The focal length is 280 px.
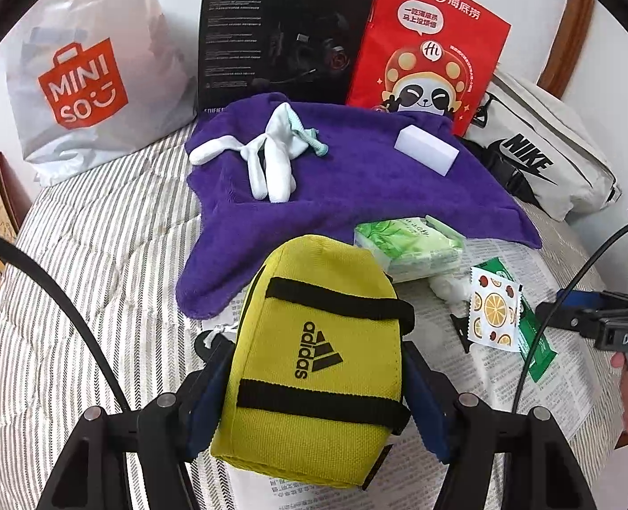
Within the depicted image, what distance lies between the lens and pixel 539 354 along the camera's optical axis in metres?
0.178

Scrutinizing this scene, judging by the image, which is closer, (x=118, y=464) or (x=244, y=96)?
(x=118, y=464)

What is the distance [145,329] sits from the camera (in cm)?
15.0

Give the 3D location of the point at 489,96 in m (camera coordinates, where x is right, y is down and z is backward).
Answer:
(0.303, -0.284, -0.345)

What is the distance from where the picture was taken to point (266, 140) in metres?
0.223

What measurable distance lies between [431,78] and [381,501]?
1.566ft

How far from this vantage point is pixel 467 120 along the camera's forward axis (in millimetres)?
385

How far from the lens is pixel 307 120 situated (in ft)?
1.067

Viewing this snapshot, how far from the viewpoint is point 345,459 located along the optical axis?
0.071m

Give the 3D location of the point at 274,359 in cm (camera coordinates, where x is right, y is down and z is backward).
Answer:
(-1.4, 3.6, -8.9)

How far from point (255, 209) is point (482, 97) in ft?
1.460

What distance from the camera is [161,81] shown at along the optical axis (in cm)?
22.9

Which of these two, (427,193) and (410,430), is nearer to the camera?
(410,430)

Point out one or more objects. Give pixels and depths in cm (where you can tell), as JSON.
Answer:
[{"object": "green tissue pack", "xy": [411, 246], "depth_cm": 17.8}, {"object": "white sponge block", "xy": [428, 150], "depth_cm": 31.9}, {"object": "black box", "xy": [286, 32]}, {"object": "white Nike bag", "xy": [540, 157]}, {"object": "white Miniso bag", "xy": [94, 76]}, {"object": "red panda bag", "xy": [428, 50]}]

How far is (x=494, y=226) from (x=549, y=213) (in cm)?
27.3

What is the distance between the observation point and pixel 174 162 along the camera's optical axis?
26.3 centimetres

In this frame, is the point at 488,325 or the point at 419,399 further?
the point at 488,325

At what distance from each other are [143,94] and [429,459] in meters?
0.407
